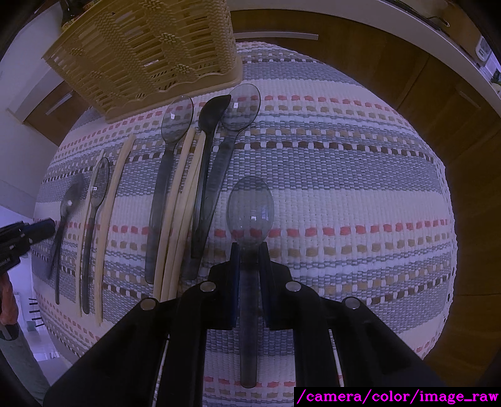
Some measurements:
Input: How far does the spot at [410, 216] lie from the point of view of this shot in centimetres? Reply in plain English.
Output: The camera is 12.3 centimeters from the spot at [410, 216].
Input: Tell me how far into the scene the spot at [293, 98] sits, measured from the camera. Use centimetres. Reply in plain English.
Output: About 16.2 centimeters.
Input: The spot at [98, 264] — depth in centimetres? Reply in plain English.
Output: It's roughly 13.7 centimeters from the lens.
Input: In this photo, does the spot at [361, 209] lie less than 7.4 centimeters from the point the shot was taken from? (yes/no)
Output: No
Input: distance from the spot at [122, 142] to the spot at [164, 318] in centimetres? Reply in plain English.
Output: It comes to 19.3 centimeters.
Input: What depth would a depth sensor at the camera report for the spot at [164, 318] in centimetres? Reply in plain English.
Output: Looks like 6.4 centimeters.
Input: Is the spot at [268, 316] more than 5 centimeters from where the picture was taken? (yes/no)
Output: Yes
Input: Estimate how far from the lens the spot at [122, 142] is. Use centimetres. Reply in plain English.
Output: The depth is 17.4 centimeters.
